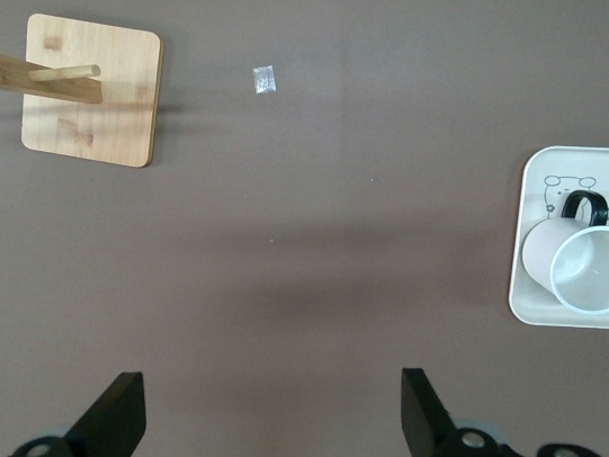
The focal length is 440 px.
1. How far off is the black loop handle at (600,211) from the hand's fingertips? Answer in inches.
roughly 17.1 in
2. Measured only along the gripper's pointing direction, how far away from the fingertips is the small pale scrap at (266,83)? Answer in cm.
roughly 37.0 cm
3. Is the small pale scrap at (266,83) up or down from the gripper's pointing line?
up
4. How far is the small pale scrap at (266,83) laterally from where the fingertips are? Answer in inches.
1.3 in to the left
